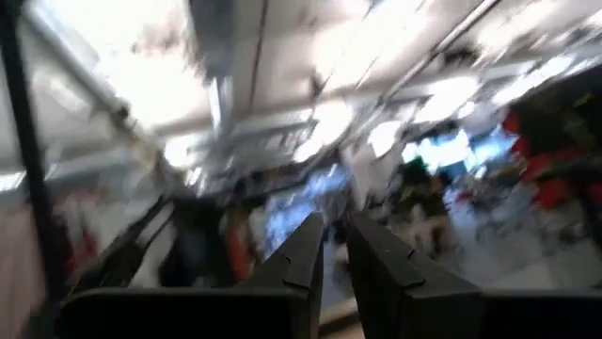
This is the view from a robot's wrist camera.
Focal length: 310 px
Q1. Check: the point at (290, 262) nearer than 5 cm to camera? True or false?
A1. False

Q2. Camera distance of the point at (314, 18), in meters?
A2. 2.540 m

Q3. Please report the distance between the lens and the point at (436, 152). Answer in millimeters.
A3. 4325 mm

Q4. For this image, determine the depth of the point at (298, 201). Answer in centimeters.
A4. 454.1 cm

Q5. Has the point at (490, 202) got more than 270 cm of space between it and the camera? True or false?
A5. True

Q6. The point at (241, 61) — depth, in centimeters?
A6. 278.4 cm

